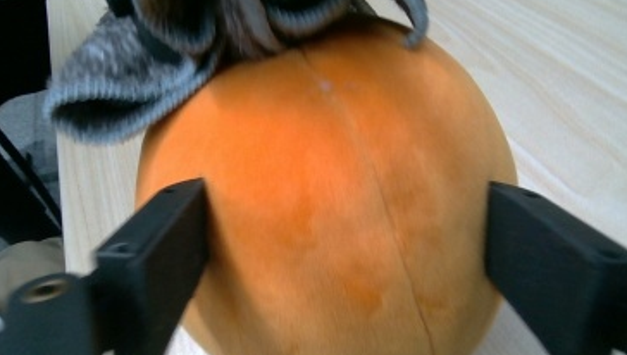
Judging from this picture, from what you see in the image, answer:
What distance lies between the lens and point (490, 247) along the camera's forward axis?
0.089 metres

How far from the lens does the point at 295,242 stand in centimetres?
9.1

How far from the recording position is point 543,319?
73 millimetres

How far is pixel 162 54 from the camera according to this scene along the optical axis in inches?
4.22

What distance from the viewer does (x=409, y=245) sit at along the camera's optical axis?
0.080 metres

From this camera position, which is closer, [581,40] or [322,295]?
[322,295]

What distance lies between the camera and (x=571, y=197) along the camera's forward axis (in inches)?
6.58

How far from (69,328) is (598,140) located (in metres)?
0.218

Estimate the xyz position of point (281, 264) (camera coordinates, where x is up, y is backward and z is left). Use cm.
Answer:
(-2.1, -9.3, 0.8)

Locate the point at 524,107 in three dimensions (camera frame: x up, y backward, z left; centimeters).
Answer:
(3.7, -20.0, -11.2)

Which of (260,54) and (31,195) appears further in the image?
(31,195)

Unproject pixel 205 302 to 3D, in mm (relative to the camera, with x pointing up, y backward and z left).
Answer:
(-30, -90, 26)

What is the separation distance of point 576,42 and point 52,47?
403mm

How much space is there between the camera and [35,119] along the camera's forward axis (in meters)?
1.379

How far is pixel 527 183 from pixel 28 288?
0.610ft

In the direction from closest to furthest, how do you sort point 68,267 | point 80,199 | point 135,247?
point 135,247 < point 68,267 < point 80,199

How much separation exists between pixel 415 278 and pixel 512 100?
0.512 feet

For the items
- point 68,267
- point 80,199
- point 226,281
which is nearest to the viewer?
point 226,281

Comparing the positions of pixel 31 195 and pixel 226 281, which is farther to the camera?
pixel 31 195

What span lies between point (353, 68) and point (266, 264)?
2.21 inches

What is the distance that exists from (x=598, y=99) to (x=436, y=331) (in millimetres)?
174

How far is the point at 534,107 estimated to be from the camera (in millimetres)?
199

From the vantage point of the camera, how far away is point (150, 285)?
6.2 cm
